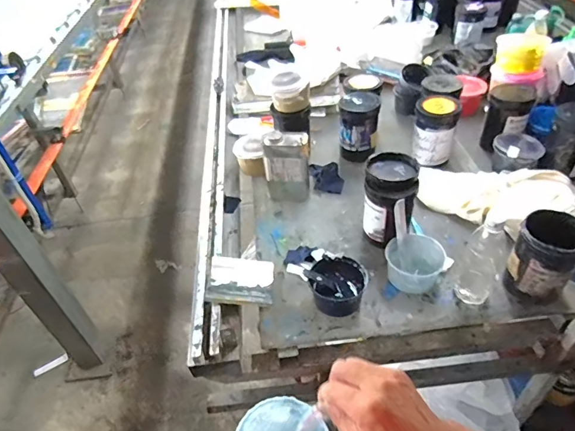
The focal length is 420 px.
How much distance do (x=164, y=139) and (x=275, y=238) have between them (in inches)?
73.66

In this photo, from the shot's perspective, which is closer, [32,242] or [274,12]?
[32,242]

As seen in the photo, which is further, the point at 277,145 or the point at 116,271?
the point at 116,271

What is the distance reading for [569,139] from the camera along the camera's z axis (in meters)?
0.979

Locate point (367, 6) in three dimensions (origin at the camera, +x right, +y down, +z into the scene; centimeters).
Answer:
(33.0, -86.8, 177.0)

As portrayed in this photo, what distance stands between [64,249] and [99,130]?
89.1 centimetres

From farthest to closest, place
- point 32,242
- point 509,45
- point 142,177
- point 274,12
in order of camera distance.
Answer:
point 142,177 > point 274,12 > point 32,242 > point 509,45

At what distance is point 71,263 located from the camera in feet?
6.420

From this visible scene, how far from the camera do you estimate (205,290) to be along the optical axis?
854 mm

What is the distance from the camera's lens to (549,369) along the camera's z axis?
86.3 cm

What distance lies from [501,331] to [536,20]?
963 millimetres

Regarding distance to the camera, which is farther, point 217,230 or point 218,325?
point 217,230

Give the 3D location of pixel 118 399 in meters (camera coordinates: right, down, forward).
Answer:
(-0.626, 0.682, 1.546)

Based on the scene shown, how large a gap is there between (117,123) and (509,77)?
2270 millimetres

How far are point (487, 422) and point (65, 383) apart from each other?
4.783 ft

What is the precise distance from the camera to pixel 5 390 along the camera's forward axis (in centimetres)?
156.2

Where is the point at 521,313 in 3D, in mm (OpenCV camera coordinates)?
(444, 186, 810)

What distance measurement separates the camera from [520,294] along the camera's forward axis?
0.816m

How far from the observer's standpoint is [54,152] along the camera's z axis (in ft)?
5.917

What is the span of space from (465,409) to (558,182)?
598mm

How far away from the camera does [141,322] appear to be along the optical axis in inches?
69.44

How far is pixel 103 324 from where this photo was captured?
175.0cm

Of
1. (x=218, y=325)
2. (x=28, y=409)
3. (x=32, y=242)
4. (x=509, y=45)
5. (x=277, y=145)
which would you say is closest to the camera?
(x=218, y=325)
